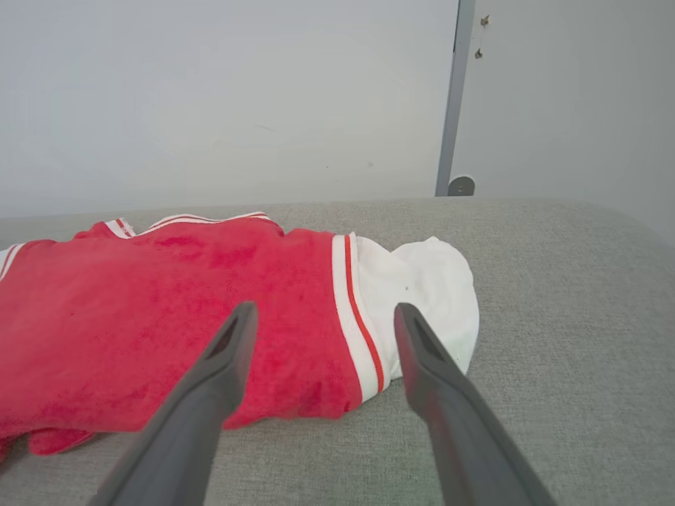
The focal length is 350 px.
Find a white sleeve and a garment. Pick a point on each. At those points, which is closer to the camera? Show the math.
White sleeve: at (417, 275), depth ≈ 21.4 cm
Garment: at (64, 332), depth ≈ 18.8 cm
Compare the depths: 18.8 < 21.4
Answer: garment
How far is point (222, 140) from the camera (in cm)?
49.9
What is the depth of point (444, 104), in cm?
45.6
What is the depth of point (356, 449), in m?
0.16
